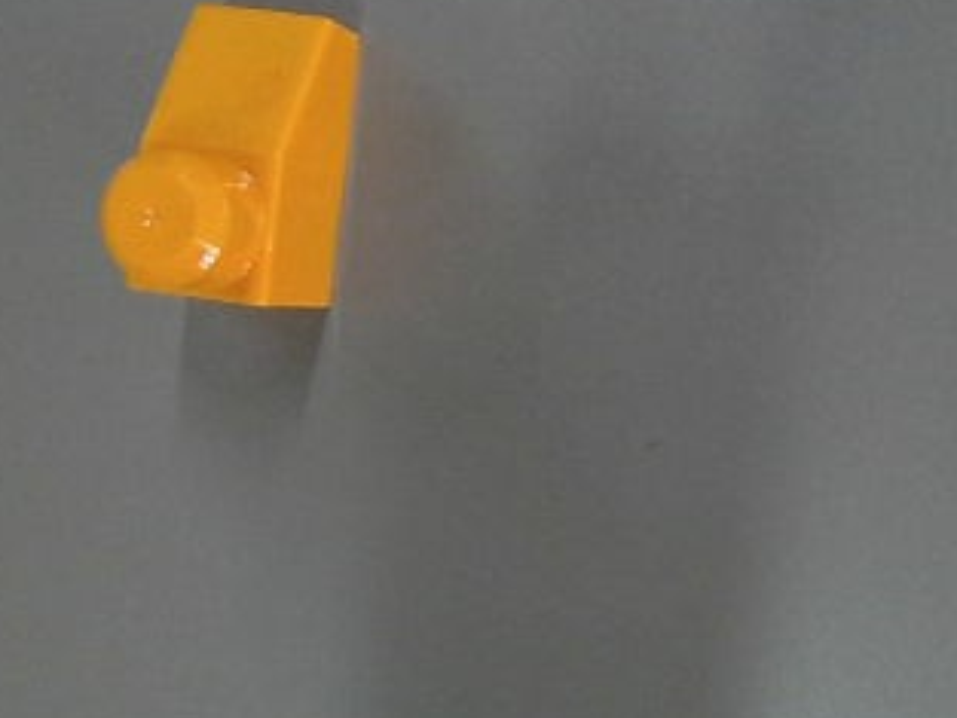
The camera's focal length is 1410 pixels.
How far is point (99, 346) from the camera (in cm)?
33.4
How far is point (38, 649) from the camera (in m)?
0.340
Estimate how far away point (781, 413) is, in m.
0.316
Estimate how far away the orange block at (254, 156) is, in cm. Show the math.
Actual span ≈ 4.5 cm
Edges: (141, 142), (347, 168)
Span in pixels = √((347 − 141)² + (168 − 142)²) = 208 px
Depth = focal length × actual span ÷ span in pixels = 1410 × 4.5 ÷ 208 = 30.5 cm
